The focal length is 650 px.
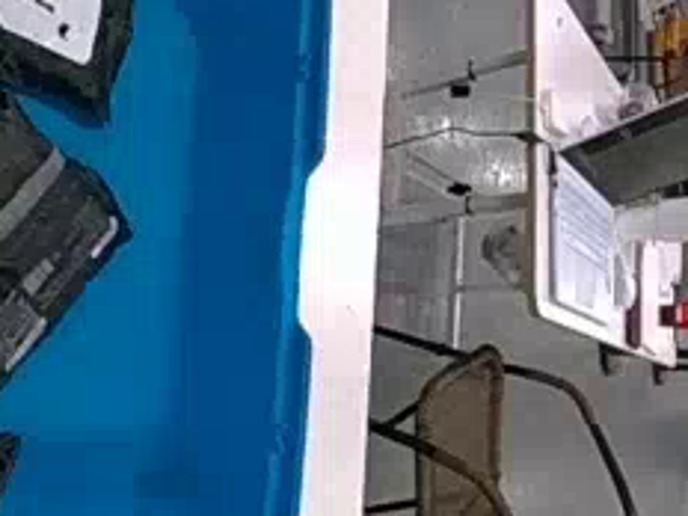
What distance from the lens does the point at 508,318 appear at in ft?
9.71

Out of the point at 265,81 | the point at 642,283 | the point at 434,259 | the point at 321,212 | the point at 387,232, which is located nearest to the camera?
the point at 265,81

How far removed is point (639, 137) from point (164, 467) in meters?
1.01

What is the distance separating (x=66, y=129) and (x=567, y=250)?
0.97m

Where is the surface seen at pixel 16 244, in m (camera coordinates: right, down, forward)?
(-0.120, -0.005, 0.221)

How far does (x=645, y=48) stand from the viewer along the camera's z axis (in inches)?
211.80

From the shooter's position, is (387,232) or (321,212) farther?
(387,232)

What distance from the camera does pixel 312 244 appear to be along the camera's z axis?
1.472 feet

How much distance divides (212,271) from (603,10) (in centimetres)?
463.2

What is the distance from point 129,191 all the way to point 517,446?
3.15 metres

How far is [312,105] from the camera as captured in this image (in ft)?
1.06

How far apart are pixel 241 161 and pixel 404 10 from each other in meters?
2.15

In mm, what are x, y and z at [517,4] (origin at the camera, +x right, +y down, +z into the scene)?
(815, -1220, 3228)

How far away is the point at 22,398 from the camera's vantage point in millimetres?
256

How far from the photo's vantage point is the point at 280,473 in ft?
0.96

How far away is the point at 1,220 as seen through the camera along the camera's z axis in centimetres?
21.7

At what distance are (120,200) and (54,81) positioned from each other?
0.07 meters

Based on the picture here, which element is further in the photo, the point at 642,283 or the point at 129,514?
the point at 642,283

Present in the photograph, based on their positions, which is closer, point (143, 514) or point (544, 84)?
point (143, 514)

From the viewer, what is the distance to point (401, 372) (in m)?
2.14

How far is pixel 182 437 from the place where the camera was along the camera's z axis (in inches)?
12.41

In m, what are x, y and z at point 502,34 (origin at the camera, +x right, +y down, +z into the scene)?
(0.704, -1.020, 3.049)

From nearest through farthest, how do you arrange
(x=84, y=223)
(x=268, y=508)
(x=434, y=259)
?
1. (x=84, y=223)
2. (x=268, y=508)
3. (x=434, y=259)
